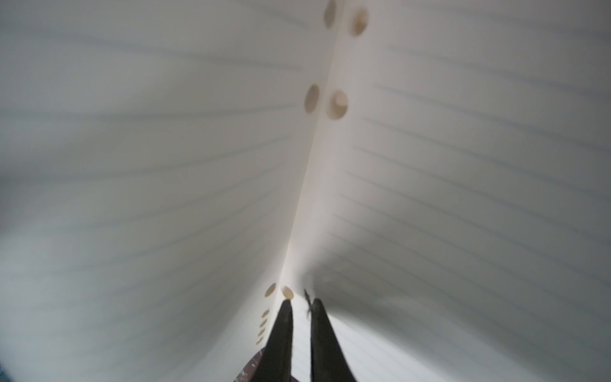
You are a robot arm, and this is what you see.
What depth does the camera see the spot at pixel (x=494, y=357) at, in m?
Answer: About 0.072 m.
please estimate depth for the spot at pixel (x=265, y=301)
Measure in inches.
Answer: About 4.5 in.
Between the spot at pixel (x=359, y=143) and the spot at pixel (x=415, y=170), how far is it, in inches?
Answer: About 0.7 in.
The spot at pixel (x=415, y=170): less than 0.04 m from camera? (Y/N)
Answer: N.
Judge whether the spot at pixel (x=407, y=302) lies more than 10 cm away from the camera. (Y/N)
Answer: N.
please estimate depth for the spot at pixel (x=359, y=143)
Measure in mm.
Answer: About 68 mm.
